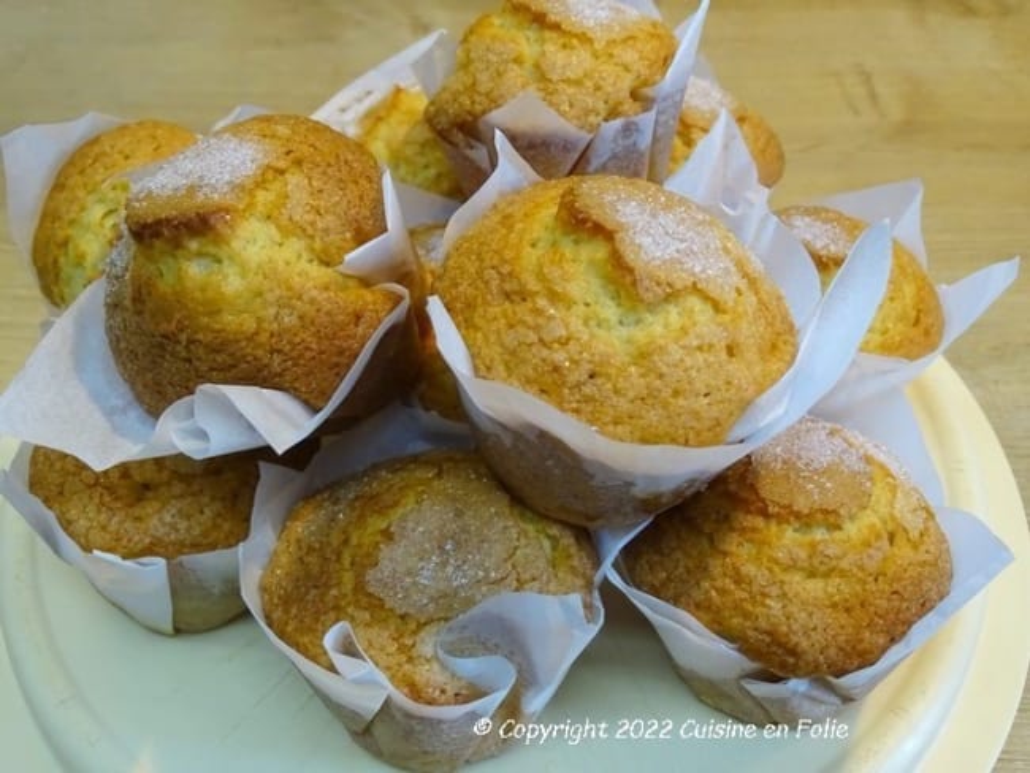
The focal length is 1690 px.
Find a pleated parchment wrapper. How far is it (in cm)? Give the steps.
Pixel: (666, 472)
Edges: (495, 469), (885, 225)
Span in pixels = √((885 − 495)² + (469 − 225)²) = 460 px
True span ≈ 9.9 cm
Distance = focal length × true span / span in pixels = 1690 × 9.9 / 460 = 36.4 cm
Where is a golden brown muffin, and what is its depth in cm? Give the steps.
Pixel: (620, 309)
Edges: (452, 249), (788, 366)
Span in pixels = √((788 − 452)² + (366 − 249)²) = 356 px
True span ≈ 7.3 cm
Distance = focal length × true span / span in pixels = 1690 × 7.3 / 356 = 34.7 cm
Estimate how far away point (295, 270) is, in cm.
36.5
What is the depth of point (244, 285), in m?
0.360
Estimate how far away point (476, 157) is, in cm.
44.6
